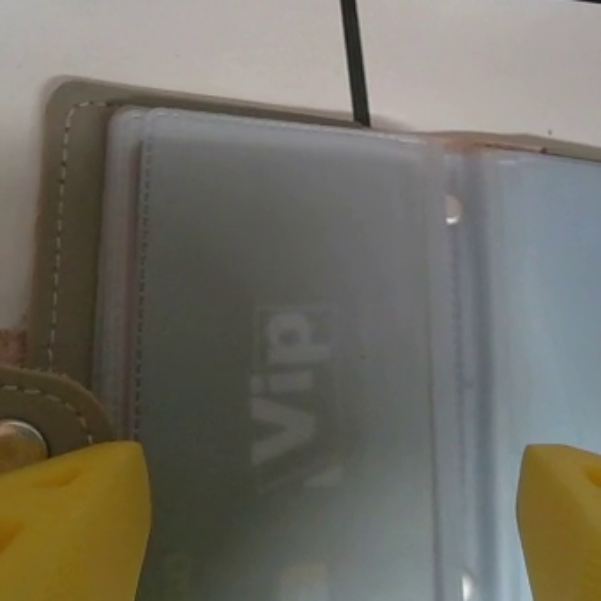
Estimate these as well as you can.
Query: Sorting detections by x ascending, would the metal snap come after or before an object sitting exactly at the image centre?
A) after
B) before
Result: B
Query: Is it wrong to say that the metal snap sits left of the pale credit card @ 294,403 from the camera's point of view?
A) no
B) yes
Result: A
